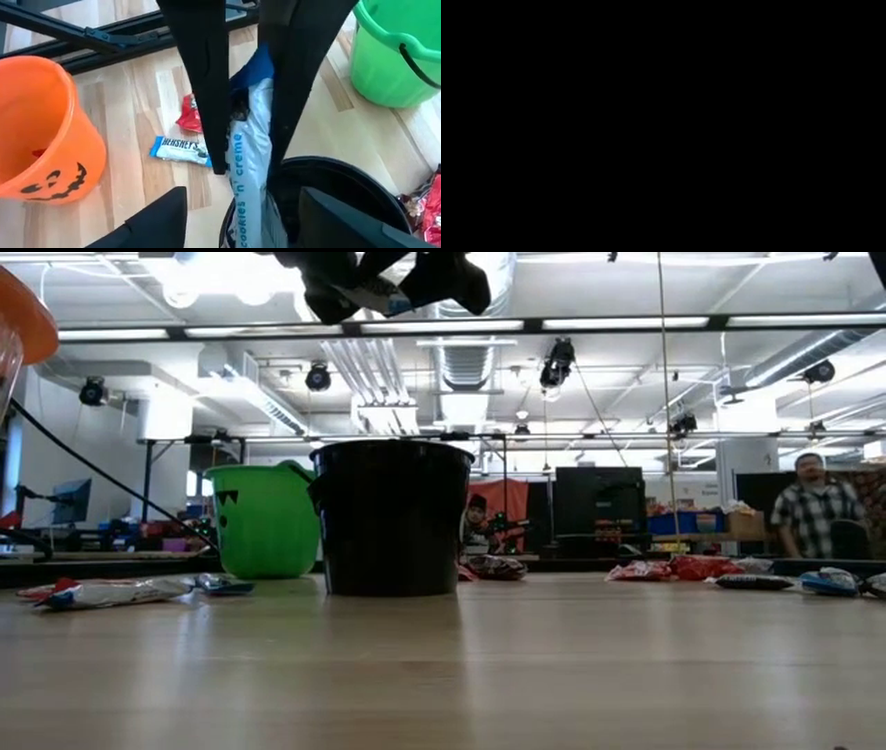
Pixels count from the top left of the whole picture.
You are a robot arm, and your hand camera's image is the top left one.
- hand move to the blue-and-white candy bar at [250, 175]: Left: 0.2 cm, up: 1.8 cm, back: 1.3 cm.
